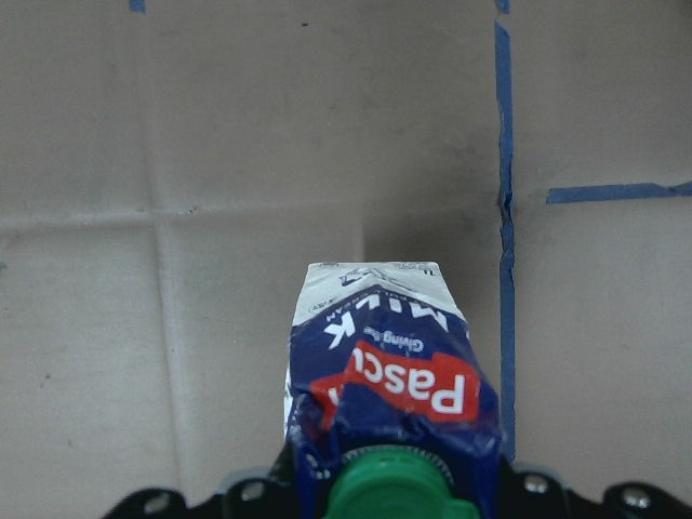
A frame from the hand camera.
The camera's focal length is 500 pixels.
the point at column 50, row 401 camera depth: 35.9 centimetres
the point at column 599, row 93–the point at column 132, row 425 distance: 39.4 centimetres
the point at column 599, row 93 depth: 32.7 centimetres
